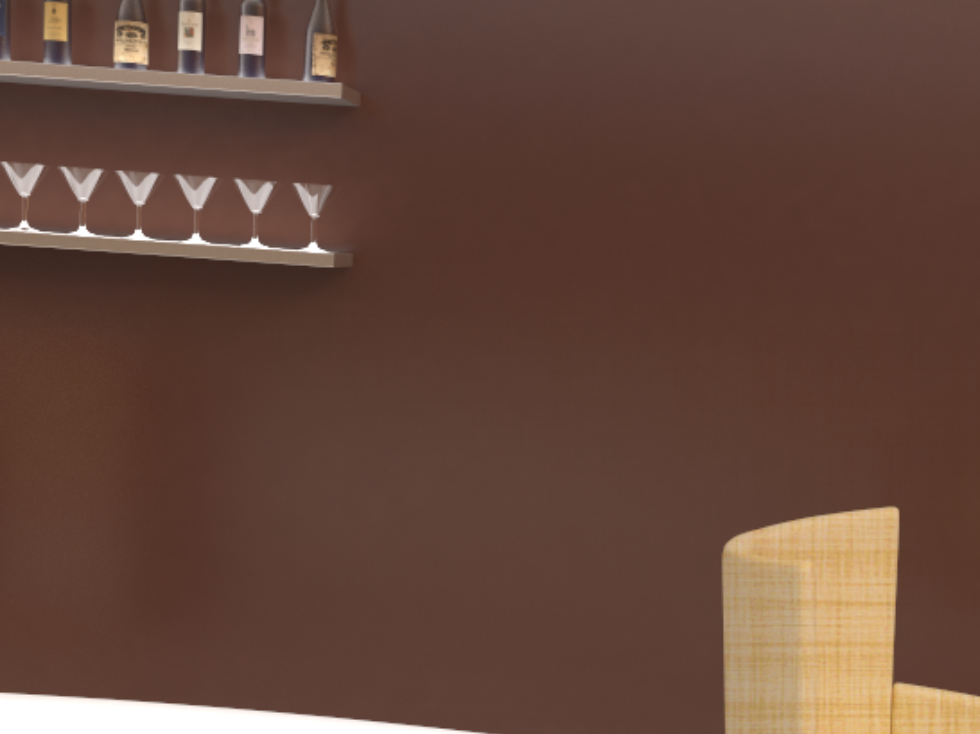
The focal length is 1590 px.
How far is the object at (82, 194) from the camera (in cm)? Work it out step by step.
Opposite edges: (82, 168), (78, 235)
Physical size ≈ 17.6 cm
Size in pixels = sqrt((82 - 78)^2 + (235 - 168)^2) = 67 px
Distance = focal length * physical size / size in pixels = 1590 * 17.6 / 67 = 417.7 cm
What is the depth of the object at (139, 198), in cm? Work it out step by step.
Opposite edges: (137, 172), (134, 239)
Physical size ≈ 17.6 cm
Size in pixels = sqrt((137 - 134)^2 + (239 - 172)^2) = 67 px
Distance = focal length * physical size / size in pixels = 1590 * 17.6 / 67 = 417.7 cm
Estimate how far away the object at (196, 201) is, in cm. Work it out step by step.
Opposite edges: (196, 177), (192, 243)
Physical size ≈ 17.6 cm
Size in pixels = sqrt((196 - 192)^2 + (243 - 177)^2) = 66 px
Distance = focal length * physical size / size in pixels = 1590 * 17.6 / 66 = 424.0 cm
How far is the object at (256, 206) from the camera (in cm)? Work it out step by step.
Opposite edges: (256, 181), (250, 246)
Physical size ≈ 17.2 cm
Size in pixels = sqrt((256 - 250)^2 + (246 - 181)^2) = 65 px
Distance = focal length * physical size / size in pixels = 1590 * 17.2 / 65 = 420.7 cm
